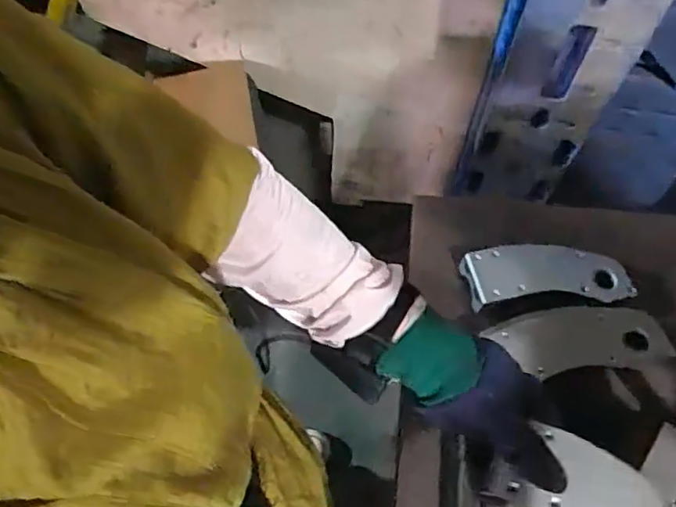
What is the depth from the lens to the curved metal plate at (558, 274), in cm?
65.3
